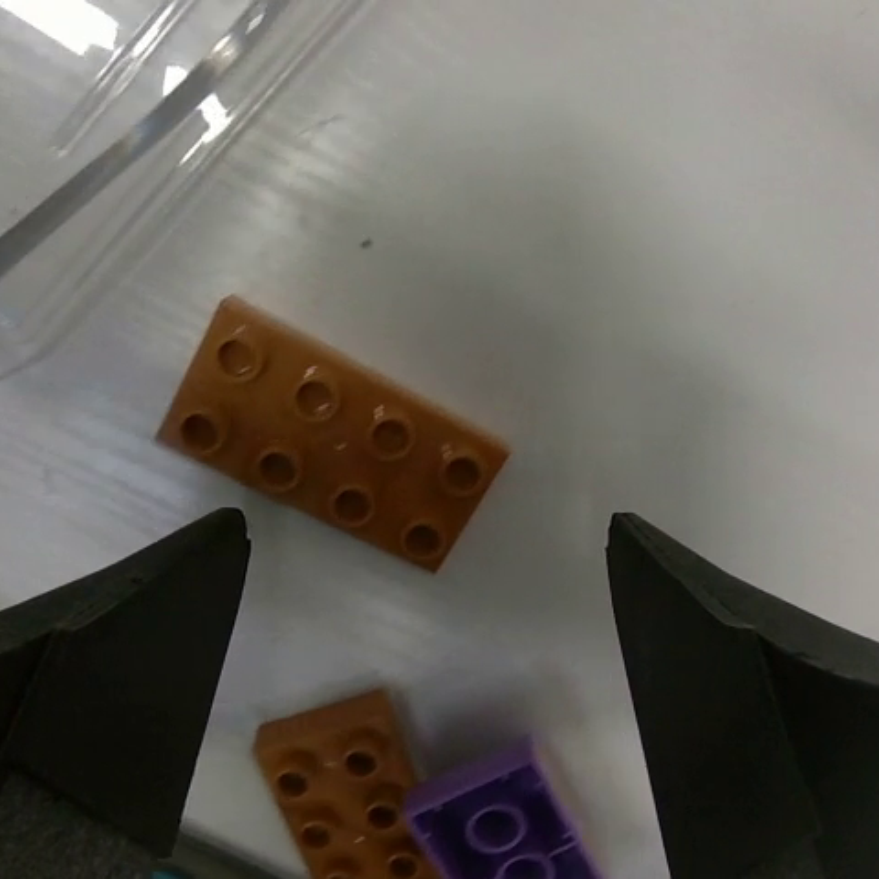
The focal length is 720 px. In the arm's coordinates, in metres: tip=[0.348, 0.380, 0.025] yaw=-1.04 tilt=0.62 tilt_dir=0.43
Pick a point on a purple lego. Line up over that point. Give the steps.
Purple lego: at (491, 819)
Going straight down, the gripper lands at: (423, 526)
Offset right in the image: about 0.014 m
Offset up in the image: about -0.067 m
Image right, in the arm's axes = (cos(yaw), sin(yaw)) = (cos(-1.04), sin(-1.04)) = (0.506, -0.862)
Image up, in the arm's axes = (-sin(yaw), cos(yaw)) = (0.862, 0.506)
Move = offset right * image right + offset up * image up = 0.014 * (0.506, -0.862) + (-0.067) * (0.862, 0.506) = (-0.051, -0.046) m
Target = tip + move = (0.348, 0.380) + (-0.051, -0.046) = (0.297, 0.334) m
Distance to move = sqrt((-0.051)^2 + (-0.046)^2) = 0.069 m
Lined up to begin with (within 0.02 m)? 0.069 >= 0.02, so no
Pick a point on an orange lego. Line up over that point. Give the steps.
Orange lego: at (275, 411)
Going straight down, the gripper lands at: (423, 526)
Offset right in the image: about -0.029 m
Offset up in the image: about 0.025 m
Image right, in the arm's axes = (cos(yaw), sin(yaw)) = (cos(-1.04), sin(-1.04)) = (0.506, -0.862)
Image up, in the arm's axes = (-sin(yaw), cos(yaw)) = (0.862, 0.506)
Move = offset right * image right + offset up * image up = -0.029 * (0.506, -0.862) + 0.025 * (0.862, 0.506) = (0.007, 0.038) m
Target = tip + move = (0.348, 0.380) + (0.007, 0.038) = (0.355, 0.418) m
Distance to move = sqrt(0.007^2 + 0.038^2) = 0.039 m
Lined up to begin with (within 0.02 m)? 0.039 >= 0.02, so no
